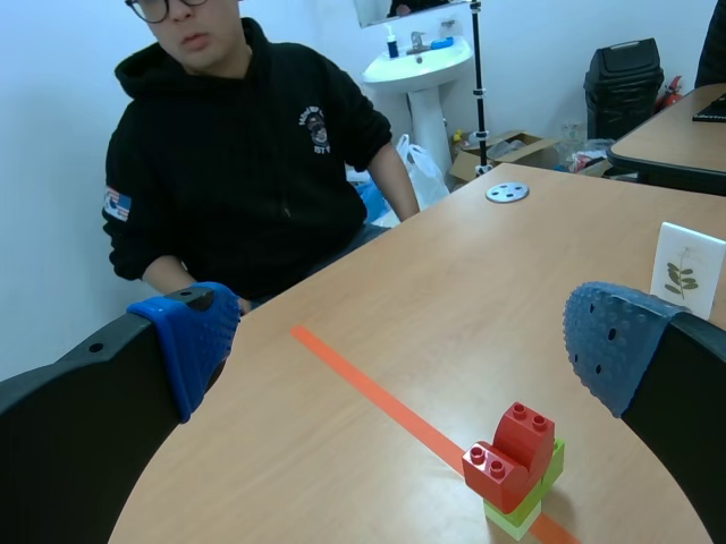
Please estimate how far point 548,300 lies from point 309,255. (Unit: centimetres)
roughly 55.4 centimetres

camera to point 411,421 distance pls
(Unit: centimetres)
Somewhere near 45.2 centimetres.

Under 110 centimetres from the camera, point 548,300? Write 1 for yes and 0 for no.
1

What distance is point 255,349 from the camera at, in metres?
Approximately 0.603 metres.

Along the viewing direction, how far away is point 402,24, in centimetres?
Looks like 235.0 centimetres.

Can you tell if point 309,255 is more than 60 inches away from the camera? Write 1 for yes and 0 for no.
0

